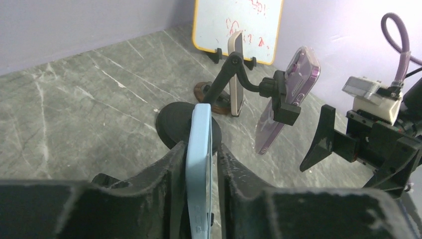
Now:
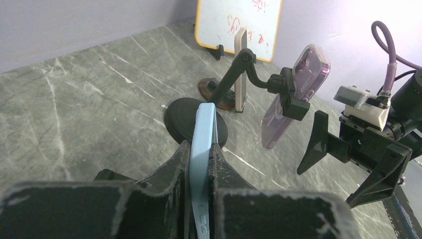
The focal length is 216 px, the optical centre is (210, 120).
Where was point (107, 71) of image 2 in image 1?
[100, 76]
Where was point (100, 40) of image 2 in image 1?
[94, 44]
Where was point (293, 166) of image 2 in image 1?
[291, 171]
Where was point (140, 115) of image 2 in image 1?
[131, 119]
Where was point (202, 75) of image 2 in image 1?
[199, 79]
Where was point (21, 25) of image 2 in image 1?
[9, 30]
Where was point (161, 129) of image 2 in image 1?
[152, 134]
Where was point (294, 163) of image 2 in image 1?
[292, 169]
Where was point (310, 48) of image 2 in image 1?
[301, 50]
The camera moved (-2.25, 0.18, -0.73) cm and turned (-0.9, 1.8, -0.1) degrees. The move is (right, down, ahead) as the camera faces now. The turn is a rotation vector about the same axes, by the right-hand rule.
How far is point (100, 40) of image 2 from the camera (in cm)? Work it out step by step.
Same point in image 1: (94, 44)
Lens distortion: small
With the camera's turn undone = (94, 44) rotated by (0.9, -1.8, 0.1) degrees = (85, 39)
Disparity in x = 85 - 100 = -15 px
Pixels from centre = 85 - 210 = -125 px
Depth = (focal length · move right - pixels from centre · move ahead) / disparity = (216 · (-2.25) - (-125) · (-0.73)) / (-15) = (-486 - 91.25) / (-15) = -577.25 / (-15) = 38.5 cm
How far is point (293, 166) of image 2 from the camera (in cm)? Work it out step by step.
Same point in image 1: (291, 171)
Lens distortion: small
With the camera's turn undone = (291, 171) rotated by (0.9, -1.8, 0.1) degrees = (283, 167)
Disparity in x = 283 - 293 = -10 px
Pixels from centre = 283 - 210 = 73 px
Depth = (focal length · move right - pixels from centre · move ahead) / disparity = (216 · (-2.25) - 73 · (-0.73)) / (-10) = (-486 - (-53.29)) / (-10) = -432.71 / (-10) = 43.3 cm
